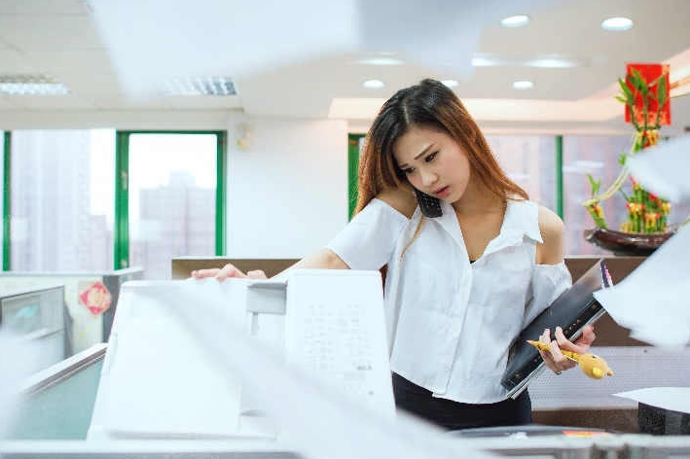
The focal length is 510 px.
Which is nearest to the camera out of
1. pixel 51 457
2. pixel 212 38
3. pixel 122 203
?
pixel 51 457

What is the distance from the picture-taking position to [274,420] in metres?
0.40

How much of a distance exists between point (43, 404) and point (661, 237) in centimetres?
66

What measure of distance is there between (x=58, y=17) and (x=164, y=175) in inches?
8.5

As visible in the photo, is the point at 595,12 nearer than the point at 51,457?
No

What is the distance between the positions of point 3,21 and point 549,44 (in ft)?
1.81

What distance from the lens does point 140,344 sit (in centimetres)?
44

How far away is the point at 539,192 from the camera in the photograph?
88 cm

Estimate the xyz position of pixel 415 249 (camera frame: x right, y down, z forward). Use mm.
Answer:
(99, 28, 729)

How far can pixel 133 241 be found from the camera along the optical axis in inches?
22.4

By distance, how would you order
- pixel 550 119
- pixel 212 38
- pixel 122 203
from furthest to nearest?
pixel 550 119
pixel 122 203
pixel 212 38

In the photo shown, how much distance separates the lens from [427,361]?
0.72 metres

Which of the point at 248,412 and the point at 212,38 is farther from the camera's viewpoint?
the point at 212,38

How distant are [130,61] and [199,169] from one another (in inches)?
6.8

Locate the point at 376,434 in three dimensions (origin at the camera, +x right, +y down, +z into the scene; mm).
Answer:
(23, 156, 394)

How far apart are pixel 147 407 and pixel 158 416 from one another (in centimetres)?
1

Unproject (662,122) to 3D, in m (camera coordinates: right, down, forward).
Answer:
(0.34, -0.12, 0.56)

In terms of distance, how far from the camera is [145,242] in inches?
21.2

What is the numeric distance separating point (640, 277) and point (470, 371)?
0.94ft

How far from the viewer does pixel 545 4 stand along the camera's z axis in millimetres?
518

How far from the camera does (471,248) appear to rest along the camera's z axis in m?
0.71

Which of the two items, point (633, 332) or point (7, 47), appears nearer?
point (7, 47)

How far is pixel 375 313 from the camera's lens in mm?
453
